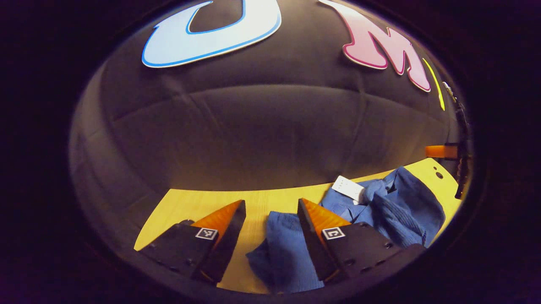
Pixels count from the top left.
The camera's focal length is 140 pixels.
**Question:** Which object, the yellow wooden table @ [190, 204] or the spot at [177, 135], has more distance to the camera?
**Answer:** the yellow wooden table @ [190, 204]

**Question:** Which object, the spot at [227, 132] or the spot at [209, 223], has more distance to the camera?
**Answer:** the spot at [227, 132]

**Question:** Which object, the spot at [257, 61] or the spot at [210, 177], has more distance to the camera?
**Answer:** the spot at [210, 177]

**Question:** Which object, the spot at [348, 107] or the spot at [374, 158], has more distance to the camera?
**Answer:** the spot at [374, 158]

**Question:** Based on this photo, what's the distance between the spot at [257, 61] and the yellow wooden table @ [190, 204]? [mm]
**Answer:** 449 millimeters

